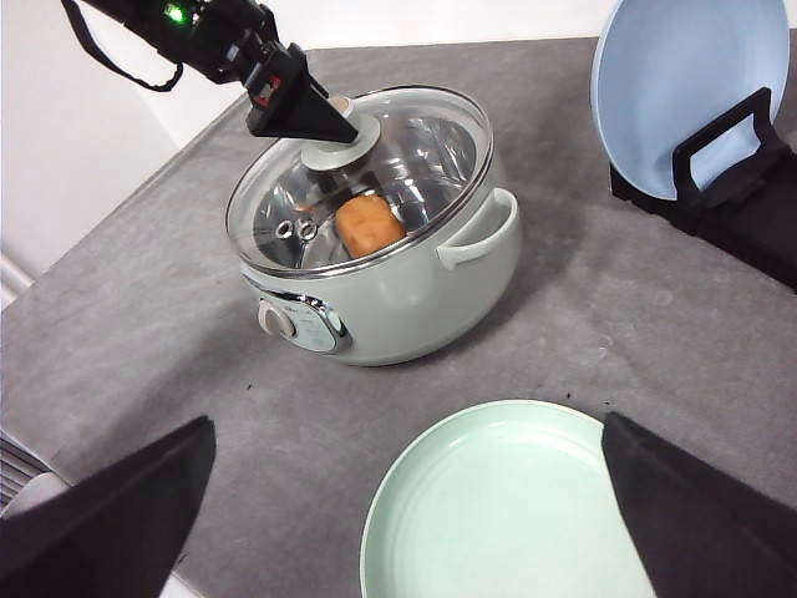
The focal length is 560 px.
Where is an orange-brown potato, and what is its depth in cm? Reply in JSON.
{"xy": [366, 224], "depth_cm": 49.1}
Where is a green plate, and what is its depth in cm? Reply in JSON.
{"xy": [493, 507], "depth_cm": 38.8}
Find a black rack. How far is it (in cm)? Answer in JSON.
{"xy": [745, 212], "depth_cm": 47.9}
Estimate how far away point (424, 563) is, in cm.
37.9
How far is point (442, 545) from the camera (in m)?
0.38
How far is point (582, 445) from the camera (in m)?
0.39
